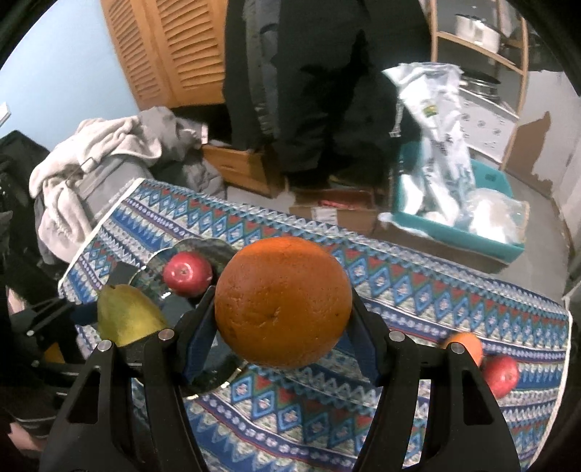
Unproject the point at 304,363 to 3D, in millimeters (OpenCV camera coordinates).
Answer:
(10, 55, 84)

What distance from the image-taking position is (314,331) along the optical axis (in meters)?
0.079

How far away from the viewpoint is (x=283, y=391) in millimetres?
212

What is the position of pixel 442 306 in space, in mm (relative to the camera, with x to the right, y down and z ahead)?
(230, 102, 246)

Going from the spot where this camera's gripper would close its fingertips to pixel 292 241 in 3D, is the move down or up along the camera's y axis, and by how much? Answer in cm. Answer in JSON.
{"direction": "up", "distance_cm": 3.4}

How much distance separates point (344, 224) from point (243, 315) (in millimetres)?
586

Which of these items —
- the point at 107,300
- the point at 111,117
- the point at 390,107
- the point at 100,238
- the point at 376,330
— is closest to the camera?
the point at 376,330

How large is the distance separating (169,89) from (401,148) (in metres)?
0.860

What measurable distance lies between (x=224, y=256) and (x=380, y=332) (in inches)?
10.82

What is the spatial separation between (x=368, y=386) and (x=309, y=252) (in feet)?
0.756

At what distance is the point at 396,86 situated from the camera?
29.0 centimetres

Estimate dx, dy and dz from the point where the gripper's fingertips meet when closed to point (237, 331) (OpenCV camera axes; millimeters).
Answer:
(-19, 3, -45)

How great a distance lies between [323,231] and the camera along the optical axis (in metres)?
0.344

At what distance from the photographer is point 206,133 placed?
87.8 cm

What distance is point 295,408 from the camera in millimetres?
199

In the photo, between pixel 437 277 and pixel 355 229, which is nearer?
pixel 437 277

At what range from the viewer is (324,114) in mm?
443

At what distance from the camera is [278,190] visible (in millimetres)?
923

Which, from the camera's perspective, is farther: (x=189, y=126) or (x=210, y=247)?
(x=189, y=126)

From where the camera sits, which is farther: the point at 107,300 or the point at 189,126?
the point at 189,126

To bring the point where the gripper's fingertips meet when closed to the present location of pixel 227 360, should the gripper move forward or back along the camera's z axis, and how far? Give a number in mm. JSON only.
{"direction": "forward", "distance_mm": 100}

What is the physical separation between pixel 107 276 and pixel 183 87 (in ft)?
2.272

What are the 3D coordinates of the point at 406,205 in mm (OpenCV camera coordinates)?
(270, -64, 429)

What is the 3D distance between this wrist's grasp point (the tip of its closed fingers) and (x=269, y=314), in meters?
0.049

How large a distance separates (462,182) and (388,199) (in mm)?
184

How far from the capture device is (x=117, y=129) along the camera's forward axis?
45.5cm

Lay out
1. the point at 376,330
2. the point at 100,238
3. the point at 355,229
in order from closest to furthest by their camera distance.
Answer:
the point at 376,330
the point at 100,238
the point at 355,229
